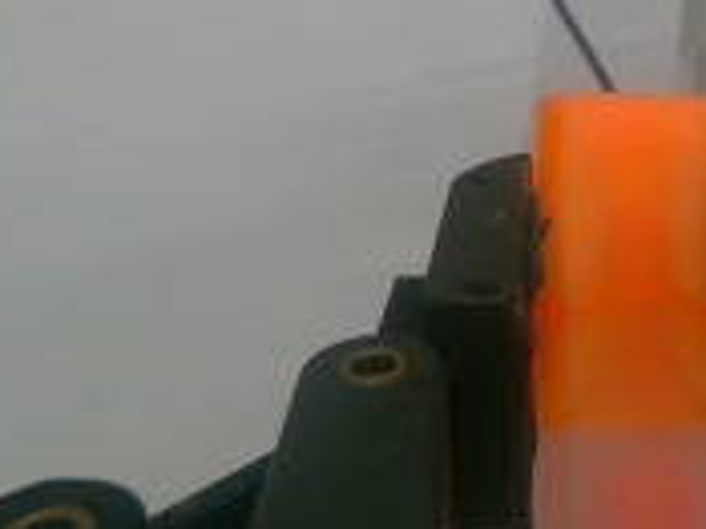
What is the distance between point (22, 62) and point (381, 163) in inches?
4.31

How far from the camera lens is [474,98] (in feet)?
0.871

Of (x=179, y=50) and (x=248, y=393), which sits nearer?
(x=248, y=393)

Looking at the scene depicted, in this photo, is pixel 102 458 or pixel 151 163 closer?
pixel 102 458

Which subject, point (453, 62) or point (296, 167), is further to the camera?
point (453, 62)

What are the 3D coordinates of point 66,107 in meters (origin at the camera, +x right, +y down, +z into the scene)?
(-0.079, -0.045, 0.268)

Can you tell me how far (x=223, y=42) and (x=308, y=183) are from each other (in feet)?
0.199

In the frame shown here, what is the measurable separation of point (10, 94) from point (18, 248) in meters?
0.053

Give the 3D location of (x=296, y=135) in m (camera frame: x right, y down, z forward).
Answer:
(-0.015, -0.037, 0.260)

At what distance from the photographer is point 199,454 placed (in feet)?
0.694

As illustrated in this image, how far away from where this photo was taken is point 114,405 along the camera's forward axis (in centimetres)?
21.9

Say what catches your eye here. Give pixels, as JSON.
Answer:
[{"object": "orange-capped marker", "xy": [639, 341]}]

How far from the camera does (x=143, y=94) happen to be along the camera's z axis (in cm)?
27.0

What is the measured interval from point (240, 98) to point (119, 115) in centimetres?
3.3

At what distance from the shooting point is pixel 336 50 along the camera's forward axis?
27.8cm

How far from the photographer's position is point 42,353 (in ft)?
0.744

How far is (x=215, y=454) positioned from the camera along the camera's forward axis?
211mm

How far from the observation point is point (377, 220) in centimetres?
24.3
